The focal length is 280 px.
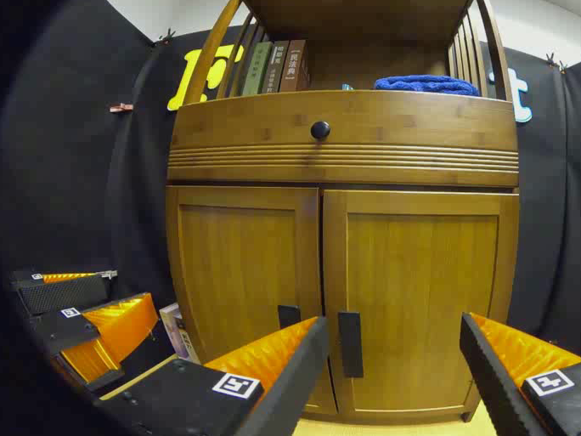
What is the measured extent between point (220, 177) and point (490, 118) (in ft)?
1.38

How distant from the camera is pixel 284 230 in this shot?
38.2 centimetres

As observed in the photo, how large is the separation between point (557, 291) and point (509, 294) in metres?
0.97

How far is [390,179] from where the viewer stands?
13.38 inches

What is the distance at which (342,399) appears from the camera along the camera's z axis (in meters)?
0.39

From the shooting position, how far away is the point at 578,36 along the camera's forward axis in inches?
23.18

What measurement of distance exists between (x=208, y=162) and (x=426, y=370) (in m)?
0.51

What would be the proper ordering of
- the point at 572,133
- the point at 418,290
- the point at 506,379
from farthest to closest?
1. the point at 572,133
2. the point at 418,290
3. the point at 506,379

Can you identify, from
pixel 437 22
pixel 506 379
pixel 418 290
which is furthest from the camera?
pixel 437 22

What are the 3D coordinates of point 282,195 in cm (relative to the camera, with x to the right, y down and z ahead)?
(-1.2, -3.5, 37.7)

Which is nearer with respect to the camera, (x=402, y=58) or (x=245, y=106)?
(x=245, y=106)

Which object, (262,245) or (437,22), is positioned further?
(437,22)

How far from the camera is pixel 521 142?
761 millimetres

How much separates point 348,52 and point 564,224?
1.23 m

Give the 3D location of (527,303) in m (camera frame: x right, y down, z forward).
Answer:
(0.972, 0.475, 0.804)

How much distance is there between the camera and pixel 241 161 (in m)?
0.40

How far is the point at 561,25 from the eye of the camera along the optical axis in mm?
624

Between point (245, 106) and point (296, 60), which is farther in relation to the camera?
point (296, 60)

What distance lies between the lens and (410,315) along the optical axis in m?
0.34

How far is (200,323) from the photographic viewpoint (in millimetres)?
444

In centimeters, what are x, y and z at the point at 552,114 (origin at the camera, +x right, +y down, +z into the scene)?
(112.6, -53.5, 71.3)

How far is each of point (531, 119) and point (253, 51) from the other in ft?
3.71

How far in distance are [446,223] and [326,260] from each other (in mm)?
172
